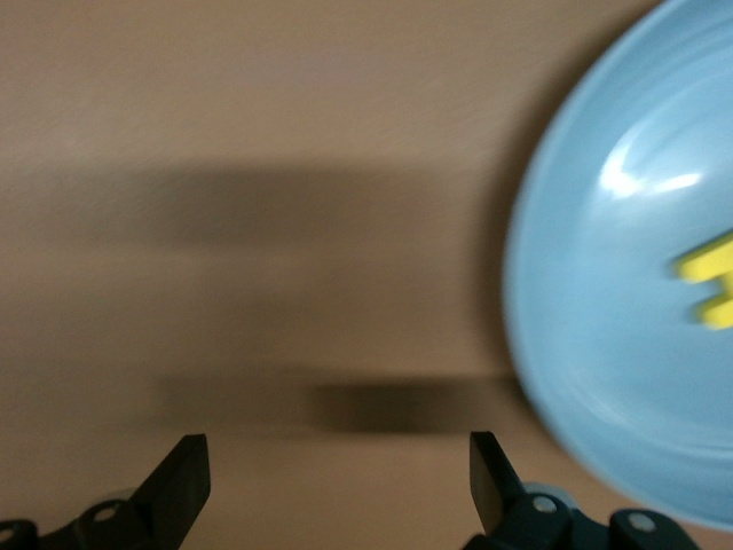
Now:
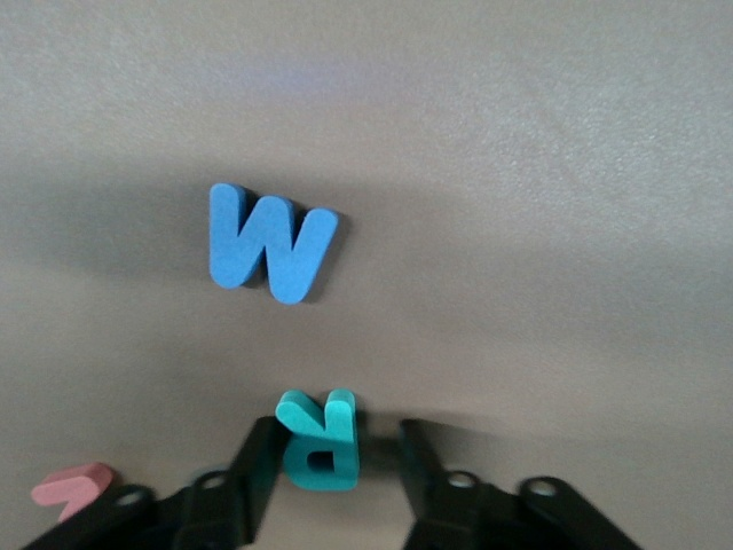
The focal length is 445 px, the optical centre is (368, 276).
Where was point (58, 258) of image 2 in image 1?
out of view
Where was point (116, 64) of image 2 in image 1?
out of view
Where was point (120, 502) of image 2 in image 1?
on the gripper
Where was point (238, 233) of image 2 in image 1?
out of view
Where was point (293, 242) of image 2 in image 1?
out of view
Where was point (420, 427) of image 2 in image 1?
on the gripper
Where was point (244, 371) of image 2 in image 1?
out of view
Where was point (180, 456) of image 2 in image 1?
out of view
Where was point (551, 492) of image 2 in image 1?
on the gripper
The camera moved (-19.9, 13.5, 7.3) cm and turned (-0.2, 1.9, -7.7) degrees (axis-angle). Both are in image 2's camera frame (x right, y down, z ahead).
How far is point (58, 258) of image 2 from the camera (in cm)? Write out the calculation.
Same point in image 1: out of view, so can't triangulate
Estimated depth ≈ 14.5 cm
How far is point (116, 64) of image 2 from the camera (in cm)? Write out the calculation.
Same point in image 1: out of view, so can't triangulate
Estimated depth ≈ 13.2 cm
